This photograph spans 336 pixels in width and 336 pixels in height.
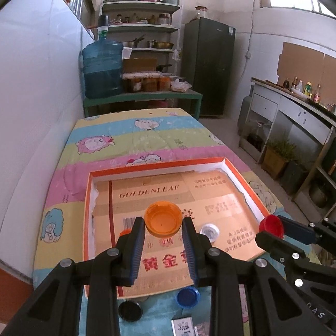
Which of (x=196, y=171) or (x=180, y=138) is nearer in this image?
(x=196, y=171)

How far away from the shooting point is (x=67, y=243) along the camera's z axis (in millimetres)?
194

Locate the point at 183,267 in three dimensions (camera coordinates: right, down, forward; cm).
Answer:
(2.1, 13.6, 18.9)

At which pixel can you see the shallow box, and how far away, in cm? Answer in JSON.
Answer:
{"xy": [243, 180], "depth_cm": 30.1}

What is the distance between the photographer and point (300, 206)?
942 mm

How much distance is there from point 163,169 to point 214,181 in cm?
11.3

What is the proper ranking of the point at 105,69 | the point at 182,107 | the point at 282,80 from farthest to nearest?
1. the point at 182,107
2. the point at 282,80
3. the point at 105,69

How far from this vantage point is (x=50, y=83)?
0.33 m

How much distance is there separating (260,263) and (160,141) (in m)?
0.42

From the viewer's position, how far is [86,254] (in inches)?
6.48

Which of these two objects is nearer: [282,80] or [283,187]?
[283,187]

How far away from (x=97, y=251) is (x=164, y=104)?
1.65 meters

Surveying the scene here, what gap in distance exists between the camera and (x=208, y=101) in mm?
2063

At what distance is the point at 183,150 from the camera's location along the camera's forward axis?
1.406 feet

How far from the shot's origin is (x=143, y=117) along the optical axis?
0.61 m

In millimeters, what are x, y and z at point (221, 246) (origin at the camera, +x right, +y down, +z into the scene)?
(84, 121, 215)

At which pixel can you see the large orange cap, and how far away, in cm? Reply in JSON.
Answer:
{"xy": [163, 220], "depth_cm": 12.3}

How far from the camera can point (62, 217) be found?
231mm

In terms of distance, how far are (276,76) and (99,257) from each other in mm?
2139
